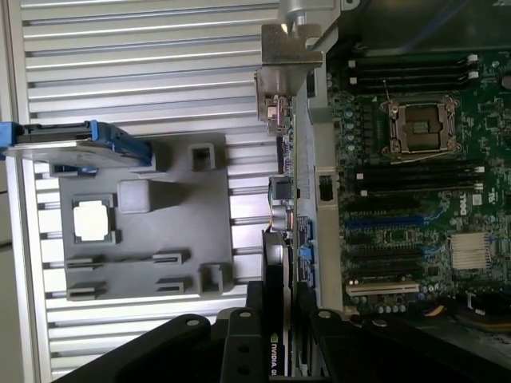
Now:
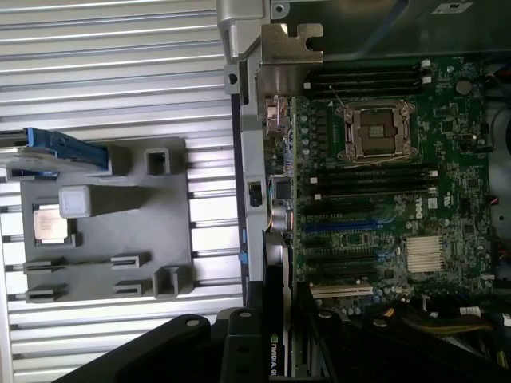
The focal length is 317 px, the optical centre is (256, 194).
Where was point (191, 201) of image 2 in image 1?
[231, 198]
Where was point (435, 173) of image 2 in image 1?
[482, 169]
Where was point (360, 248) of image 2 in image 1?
[404, 245]
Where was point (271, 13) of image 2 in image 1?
[341, 4]
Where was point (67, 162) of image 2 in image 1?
[116, 157]
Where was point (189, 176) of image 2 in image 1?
[229, 173]
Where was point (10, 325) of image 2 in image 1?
[48, 323]
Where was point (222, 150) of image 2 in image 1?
[263, 146]
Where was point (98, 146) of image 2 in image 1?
[143, 141]
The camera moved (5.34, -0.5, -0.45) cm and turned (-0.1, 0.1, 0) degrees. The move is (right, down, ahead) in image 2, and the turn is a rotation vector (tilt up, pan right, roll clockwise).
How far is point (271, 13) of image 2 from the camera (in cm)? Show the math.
Same point in image 1: (341, 4)
Lens distortion: small
With the camera's turn undone = (341, 4) rotated by (0.1, -0.1, 0) degrees = (340, 3)
Disparity in x = 340 - 271 = 69 px
Pixels from centre = 340 - 256 = 84 px
Depth = (focal length · move right - pixels from centre · move ahead) / disparity = (317 · 5.34 - 84 · (-0.45)) / 69 = (1692.78 - (-37.8)) / 69 = 1730.58 / 69 = 25.1 cm
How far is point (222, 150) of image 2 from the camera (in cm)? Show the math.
Same point in image 1: (263, 146)
Lens distortion: small
With the camera's turn undone = (263, 146) rotated by (0.1, -0.1, 0) degrees = (262, 145)
Disparity in x = 262 - 222 = 40 px
Pixels from centre = 262 - 256 = 6 px
Depth = (focal length · move right - pixels from centre · move ahead) / disparity = (317 · 5.34 - 6 · (-0.45)) / 40 = (1692.78 - (-2.7)) / 40 = 1695.48 / 40 = 42.4 cm
